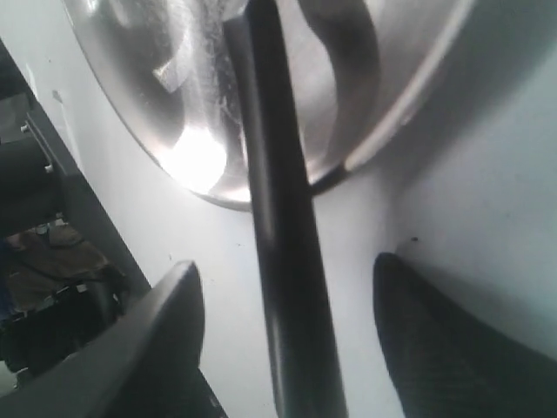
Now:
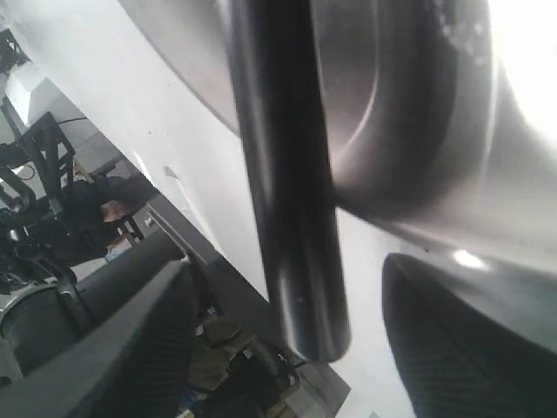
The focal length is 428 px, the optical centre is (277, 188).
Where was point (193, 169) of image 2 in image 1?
[76, 99]
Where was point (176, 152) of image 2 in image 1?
[66, 81]
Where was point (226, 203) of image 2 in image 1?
[93, 133]
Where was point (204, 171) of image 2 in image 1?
[83, 105]
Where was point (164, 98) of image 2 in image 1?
[69, 41]
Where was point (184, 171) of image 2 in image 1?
[68, 98]
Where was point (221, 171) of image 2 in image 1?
[95, 110]
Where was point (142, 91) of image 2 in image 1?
[52, 25]
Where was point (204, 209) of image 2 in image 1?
[75, 132]
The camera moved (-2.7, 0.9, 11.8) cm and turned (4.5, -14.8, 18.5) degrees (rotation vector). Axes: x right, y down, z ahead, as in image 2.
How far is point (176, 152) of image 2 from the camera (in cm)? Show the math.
Same point in image 1: (66, 81)
Lens distortion: small
With the camera's turn undone = (66, 81) rotated by (-4.5, 14.8, -18.5) degrees = (175, 172)
Disparity in y = 172 − 152 = 20 px
Pixels from centre = 172 − 188 = -16 px
Depth = (focal length × move down − pixels from centre × move ahead) / disparity = (428 × 0.9 − (-16) × 11.8) / 20 = (385.2 − (-188.8)) / 20 = 574 / 20 = 28.7 cm
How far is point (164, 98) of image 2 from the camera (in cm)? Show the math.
Same point in image 1: (69, 41)
Lens distortion: small
With the camera's turn undone = (69, 41) rotated by (-4.5, 14.8, -18.5) degrees = (168, 137)
Disparity in y = 137 − 98 = 39 px
Pixels from centre = 137 − 188 = -51 px
Depth = (focal length × move down − pixels from centre × move ahead) / disparity = (428 × 0.9 − (-51) × 11.8) / 39 = (385.2 − (-601.8)) / 39 = 987 / 39 = 25.3 cm
